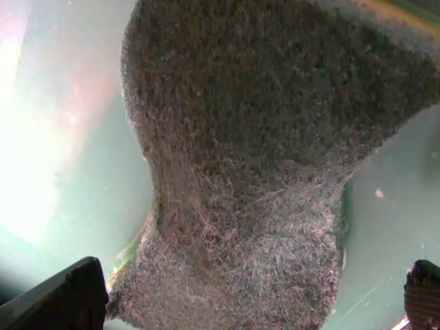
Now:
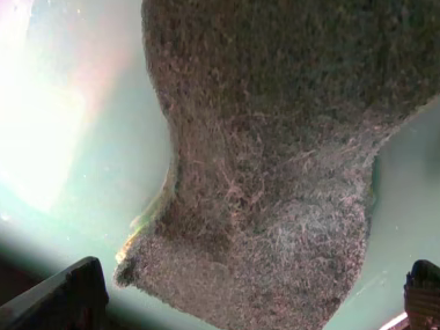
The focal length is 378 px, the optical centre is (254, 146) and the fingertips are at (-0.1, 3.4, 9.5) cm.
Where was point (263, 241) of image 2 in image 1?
[239, 274]
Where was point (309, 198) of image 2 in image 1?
[282, 231]
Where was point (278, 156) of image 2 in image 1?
[248, 197]
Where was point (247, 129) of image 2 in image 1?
[217, 173]
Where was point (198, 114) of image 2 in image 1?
[174, 157]
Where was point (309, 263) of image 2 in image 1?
[285, 292]
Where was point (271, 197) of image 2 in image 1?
[244, 233]
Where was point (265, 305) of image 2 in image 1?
out of view
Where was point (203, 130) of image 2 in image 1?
[179, 172]
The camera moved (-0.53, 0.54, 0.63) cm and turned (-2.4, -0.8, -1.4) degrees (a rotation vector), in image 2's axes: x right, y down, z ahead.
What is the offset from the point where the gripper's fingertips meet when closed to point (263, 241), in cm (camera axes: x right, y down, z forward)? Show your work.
Match in image 1: (239, 274)
Lens distortion: small
With the camera's turn undone = (239, 274) rotated by (2.4, 0.8, 1.4) degrees = (242, 256)
Parallax in x = 242 - 263 = -21 px
Pixels from centre = 242 - 254 = -12 px
Depth = (focal length * move right - pixels from centre * move ahead) / parallax = (378 * (-0.53) - (-12) * 0.63) / (-21) = (-200.34 - (-7.56)) / (-21) = -192.78 / (-21) = 9.2 cm
Right of the camera = (x - centre x) * depth / focal length = (263 - 254) * 9.2 / 378 = 0.2 cm
Down from the camera = (y - centre y) * depth / focal length = (241 - 146) * 9.2 / 378 = 2.3 cm
From the fingertips = (right, down, depth) - fingertips = (0.2, 2.3, 9.2) - (-0.1, 3.4, 9.5) = (0.3, -1.1, -0.3) cm
Would closing now pinch that exact spot? maybe
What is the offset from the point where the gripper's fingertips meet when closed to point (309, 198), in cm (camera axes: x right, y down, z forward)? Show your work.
Match in image 1: (282, 231)
Lens distortion: small
With the camera's turn undone = (282, 231) rotated by (2.4, 0.8, 1.4) degrees = (285, 215)
Parallax in x = 285 - 309 = -24 px
Pixels from centre = 285 - 254 = 31 px
Depth = (focal length * move right - pixels from centre * move ahead) / parallax = (378 * (-0.53) - 31 * 0.63) / (-24) = (-200.34 - 19.53) / (-24) = -219.87 / (-24) = 9.2 cm
Right of the camera = (x - centre x) * depth / focal length = (309 - 254) * 9.2 / 378 = 1.3 cm
Down from the camera = (y - centre y) * depth / focal length = (198 - 146) * 9.2 / 378 = 1.3 cm
From the fingertips = (right, down, depth) - fingertips = (1.3, 1.3, 9.2) - (-0.1, 3.4, 9.5) = (1.4, -2.1, -0.3) cm
Would closing now pinch that exact spot? no
